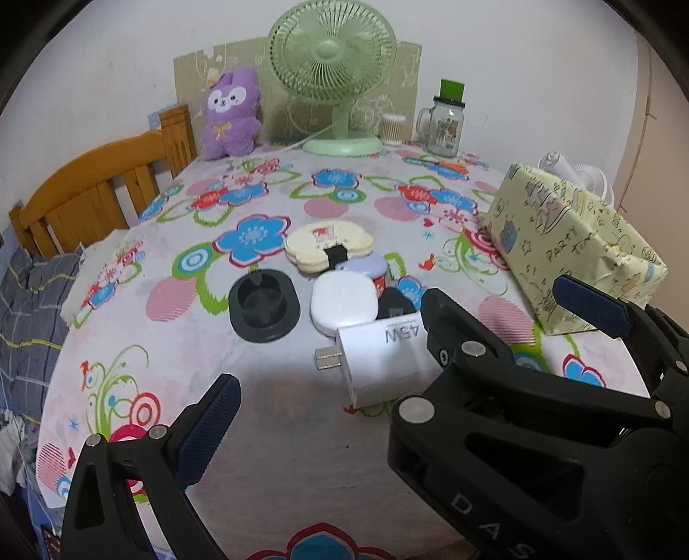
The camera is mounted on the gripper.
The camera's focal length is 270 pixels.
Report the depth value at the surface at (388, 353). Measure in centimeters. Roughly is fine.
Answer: about 14 cm
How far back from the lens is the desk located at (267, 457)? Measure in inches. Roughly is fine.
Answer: about 5 in
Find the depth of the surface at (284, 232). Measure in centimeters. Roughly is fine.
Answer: about 26 cm
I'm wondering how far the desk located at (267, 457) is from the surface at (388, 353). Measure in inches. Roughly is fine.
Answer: about 4 in
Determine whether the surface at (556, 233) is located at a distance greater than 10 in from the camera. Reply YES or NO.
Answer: NO
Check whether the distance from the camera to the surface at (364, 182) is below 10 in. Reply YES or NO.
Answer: NO
